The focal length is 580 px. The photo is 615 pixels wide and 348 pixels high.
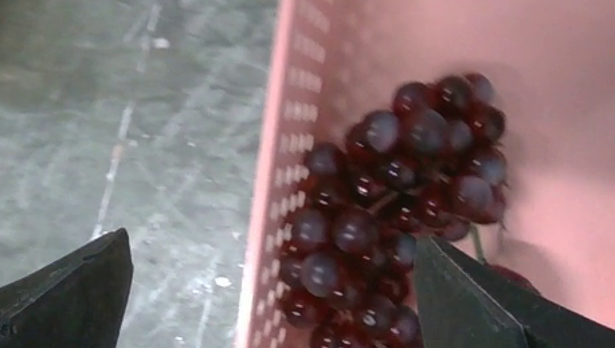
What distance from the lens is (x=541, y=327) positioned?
85 millimetres

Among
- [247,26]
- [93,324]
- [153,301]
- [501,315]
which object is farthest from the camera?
[153,301]

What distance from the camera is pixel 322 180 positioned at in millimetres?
282

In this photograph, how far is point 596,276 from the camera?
11.78 inches

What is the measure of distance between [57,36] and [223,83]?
0.11 meters

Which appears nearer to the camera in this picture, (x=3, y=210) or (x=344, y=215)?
(x=344, y=215)

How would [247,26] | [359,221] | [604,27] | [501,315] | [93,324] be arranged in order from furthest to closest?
[247,26], [604,27], [359,221], [93,324], [501,315]

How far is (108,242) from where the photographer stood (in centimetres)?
13.1

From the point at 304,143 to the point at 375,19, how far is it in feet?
0.26

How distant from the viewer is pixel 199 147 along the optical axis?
33.5 centimetres

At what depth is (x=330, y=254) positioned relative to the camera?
0.26m

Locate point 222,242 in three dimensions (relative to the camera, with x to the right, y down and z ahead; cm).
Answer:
(-5.0, 4.0, 33.7)

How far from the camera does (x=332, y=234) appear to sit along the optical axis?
0.869ft

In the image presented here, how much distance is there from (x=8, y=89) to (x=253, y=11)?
0.16 metres

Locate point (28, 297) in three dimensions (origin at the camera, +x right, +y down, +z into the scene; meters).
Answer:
(-0.047, 0.021, 0.096)

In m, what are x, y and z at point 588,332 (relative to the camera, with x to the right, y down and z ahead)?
(0.040, 0.023, 0.083)

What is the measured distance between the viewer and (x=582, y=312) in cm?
30.2

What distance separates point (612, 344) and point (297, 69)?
0.20 meters

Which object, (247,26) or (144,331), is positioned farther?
(144,331)

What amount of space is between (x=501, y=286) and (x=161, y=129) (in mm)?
267

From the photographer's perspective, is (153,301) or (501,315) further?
(153,301)

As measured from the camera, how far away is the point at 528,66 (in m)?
0.30

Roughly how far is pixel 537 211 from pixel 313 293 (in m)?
0.13
